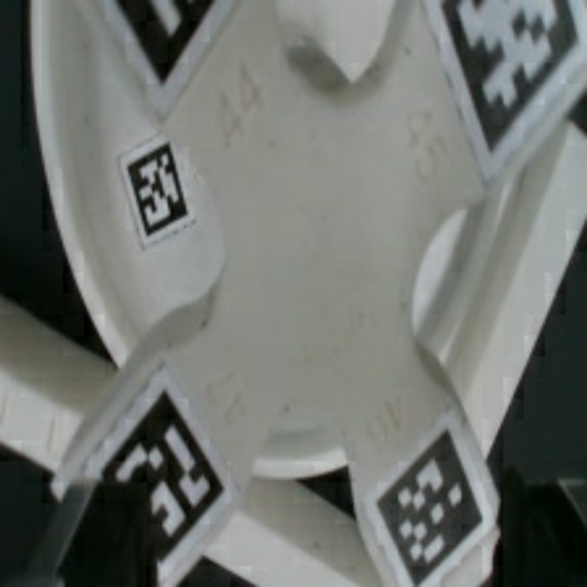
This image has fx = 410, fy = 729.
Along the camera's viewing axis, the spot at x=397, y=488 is 9.8 cm out.
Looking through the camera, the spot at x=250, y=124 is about 7.7 cm away.
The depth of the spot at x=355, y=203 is 8.1 cm.
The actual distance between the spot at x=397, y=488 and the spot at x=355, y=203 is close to 4.2 cm.
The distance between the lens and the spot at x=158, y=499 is 9.5 cm.
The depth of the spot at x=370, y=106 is 7.8 cm.
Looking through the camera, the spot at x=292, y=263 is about 8.3 cm away.
